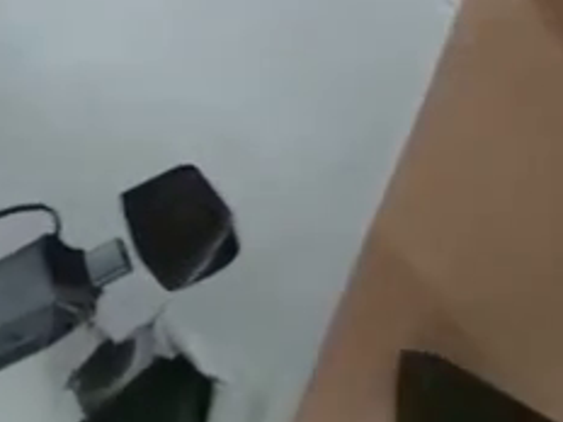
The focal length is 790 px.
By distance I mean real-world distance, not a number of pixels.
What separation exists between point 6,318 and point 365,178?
0.198 feet

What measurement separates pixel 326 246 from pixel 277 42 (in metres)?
0.028

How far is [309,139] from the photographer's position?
10.5 cm

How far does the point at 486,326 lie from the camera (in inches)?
4.10

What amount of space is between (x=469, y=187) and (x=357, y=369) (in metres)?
0.031

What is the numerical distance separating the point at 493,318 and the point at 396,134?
2.7cm

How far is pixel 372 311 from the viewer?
0.359 ft

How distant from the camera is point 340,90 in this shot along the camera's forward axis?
0.103 meters

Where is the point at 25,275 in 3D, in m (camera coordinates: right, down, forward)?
(-0.039, 0.010, 0.120)

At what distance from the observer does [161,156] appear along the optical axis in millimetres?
111

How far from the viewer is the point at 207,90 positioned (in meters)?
0.107

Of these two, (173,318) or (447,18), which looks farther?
(173,318)

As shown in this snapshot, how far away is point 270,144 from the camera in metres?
0.107

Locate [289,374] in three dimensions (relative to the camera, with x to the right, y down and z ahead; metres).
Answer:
(0.001, 0.024, 0.115)

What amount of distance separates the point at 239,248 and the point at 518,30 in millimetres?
46

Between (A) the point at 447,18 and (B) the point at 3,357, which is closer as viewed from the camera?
(A) the point at 447,18

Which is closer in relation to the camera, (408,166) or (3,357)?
(408,166)

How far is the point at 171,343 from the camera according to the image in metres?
0.116

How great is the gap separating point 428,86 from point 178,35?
0.110ft

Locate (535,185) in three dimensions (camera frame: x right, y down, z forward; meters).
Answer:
(0.030, -0.003, 0.098)

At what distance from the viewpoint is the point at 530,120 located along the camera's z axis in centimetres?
9.6
